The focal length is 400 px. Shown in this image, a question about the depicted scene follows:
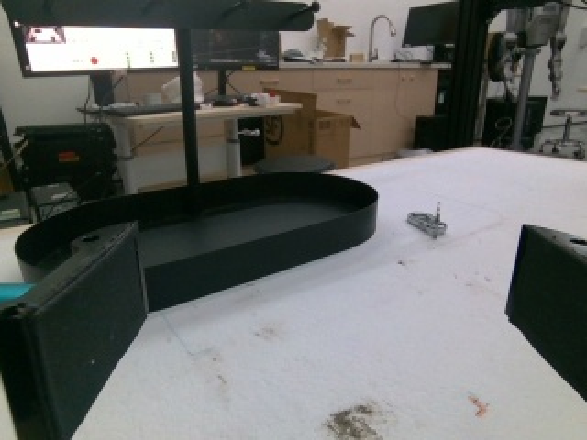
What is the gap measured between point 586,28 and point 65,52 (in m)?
5.032

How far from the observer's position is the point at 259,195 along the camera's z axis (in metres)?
0.438

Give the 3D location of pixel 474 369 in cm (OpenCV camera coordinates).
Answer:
(8.7, 7.2, 19.3)

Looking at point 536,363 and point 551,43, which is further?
point 551,43

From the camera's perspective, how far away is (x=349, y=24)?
3.403 meters

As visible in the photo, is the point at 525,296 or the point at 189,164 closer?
the point at 525,296

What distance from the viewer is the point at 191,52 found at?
1.108ft

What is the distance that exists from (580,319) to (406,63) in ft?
12.425

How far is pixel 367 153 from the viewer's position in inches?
138.27

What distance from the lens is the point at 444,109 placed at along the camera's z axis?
3849mm

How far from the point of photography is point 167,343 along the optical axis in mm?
211

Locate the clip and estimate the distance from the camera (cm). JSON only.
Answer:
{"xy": [428, 220], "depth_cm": 37.7}

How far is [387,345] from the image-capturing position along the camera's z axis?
0.209m

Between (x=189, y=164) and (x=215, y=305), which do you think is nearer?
(x=215, y=305)

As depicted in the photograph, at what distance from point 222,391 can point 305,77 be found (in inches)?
117.01

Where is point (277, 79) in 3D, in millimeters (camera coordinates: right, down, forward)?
(-112, -988, 2799)

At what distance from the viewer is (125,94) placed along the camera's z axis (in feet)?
6.978
